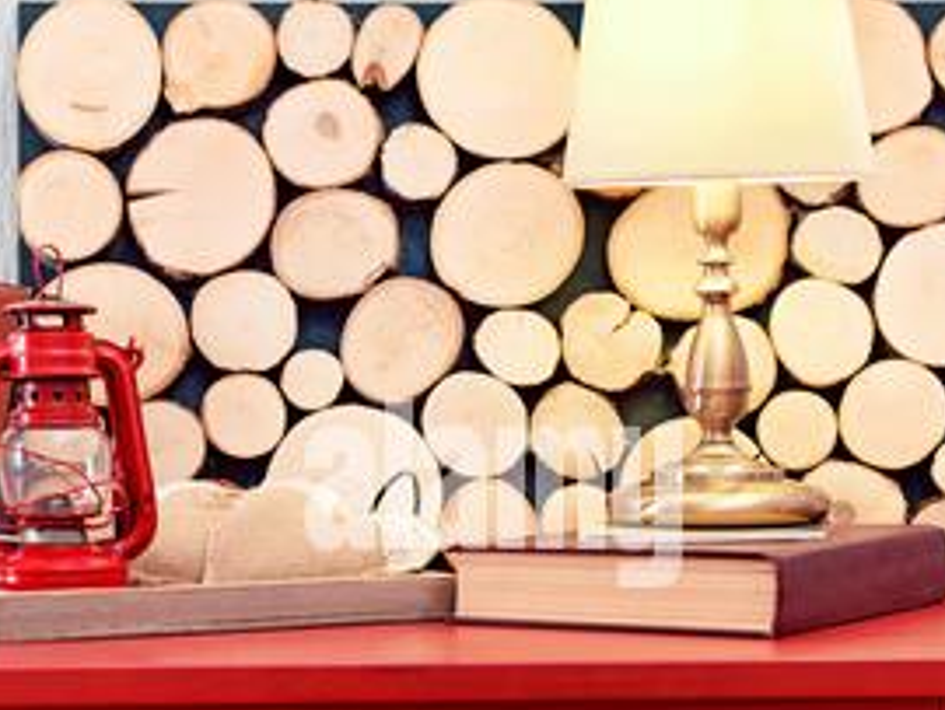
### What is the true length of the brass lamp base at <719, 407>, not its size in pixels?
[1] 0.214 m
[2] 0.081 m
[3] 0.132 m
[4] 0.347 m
[1] 0.214 m

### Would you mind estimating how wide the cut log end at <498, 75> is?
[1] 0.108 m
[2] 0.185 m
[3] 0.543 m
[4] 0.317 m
[1] 0.108 m

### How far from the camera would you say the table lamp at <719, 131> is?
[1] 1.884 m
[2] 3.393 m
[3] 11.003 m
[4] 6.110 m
[1] 1.884 m

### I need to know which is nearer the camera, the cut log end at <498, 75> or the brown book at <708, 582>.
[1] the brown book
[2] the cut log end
[1] the brown book

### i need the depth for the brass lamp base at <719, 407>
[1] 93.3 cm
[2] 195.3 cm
[2] 195.3 cm

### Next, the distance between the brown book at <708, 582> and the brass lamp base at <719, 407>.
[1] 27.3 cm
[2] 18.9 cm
[1] 27.3 cm

